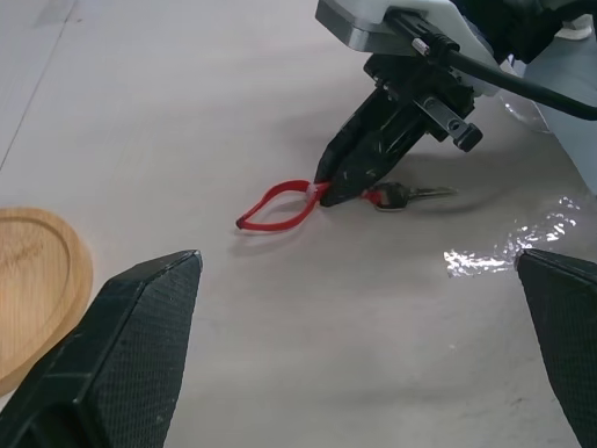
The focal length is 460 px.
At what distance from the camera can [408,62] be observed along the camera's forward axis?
21.7 centimetres

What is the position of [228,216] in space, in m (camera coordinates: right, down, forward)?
(-0.041, -0.004, 0.277)

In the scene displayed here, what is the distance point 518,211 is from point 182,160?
0.216 metres

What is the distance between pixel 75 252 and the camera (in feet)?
0.868

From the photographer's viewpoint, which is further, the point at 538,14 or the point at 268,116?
the point at 268,116

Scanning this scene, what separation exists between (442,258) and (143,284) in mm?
196

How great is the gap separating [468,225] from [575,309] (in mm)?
185

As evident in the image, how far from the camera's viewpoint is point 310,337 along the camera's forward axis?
0.723ft

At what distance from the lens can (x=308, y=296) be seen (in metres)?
0.236

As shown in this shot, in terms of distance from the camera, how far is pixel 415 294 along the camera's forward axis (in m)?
0.230

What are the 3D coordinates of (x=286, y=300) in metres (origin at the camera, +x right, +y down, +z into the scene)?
(-0.006, 0.039, 0.235)

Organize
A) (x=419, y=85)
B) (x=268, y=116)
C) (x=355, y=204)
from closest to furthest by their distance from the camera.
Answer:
(x=419, y=85) < (x=355, y=204) < (x=268, y=116)

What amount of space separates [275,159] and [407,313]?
0.449 feet

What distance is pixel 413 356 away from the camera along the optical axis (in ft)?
0.686

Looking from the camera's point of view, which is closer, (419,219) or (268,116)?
(419,219)

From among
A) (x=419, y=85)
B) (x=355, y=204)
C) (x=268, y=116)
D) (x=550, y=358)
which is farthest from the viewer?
(x=268, y=116)

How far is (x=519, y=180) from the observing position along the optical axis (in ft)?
0.893

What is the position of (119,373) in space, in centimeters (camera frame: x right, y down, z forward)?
(-2.5, 2.1, 6.3)

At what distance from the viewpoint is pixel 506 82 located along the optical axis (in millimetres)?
195

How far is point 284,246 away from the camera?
25.8 centimetres

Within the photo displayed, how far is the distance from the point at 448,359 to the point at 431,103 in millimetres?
122

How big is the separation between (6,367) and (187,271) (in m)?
0.186

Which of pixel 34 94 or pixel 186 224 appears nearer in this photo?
pixel 186 224
